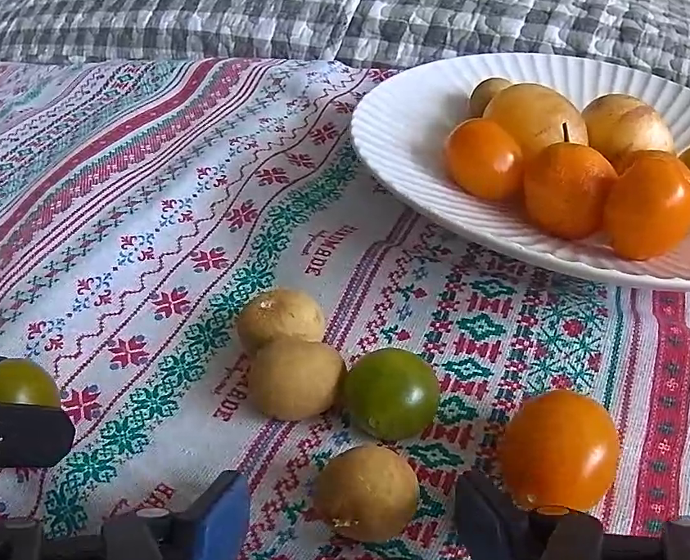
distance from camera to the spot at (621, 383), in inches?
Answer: Its depth is about 7.2 inches.
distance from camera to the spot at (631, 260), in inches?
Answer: Its depth is about 7.9 inches.
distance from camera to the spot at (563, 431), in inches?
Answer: Its depth is about 5.7 inches.
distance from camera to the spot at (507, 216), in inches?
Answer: Its depth is about 9.3 inches.
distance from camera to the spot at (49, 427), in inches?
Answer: Its depth is about 6.1 inches.
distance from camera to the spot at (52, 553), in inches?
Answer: Its depth is about 3.1 inches.
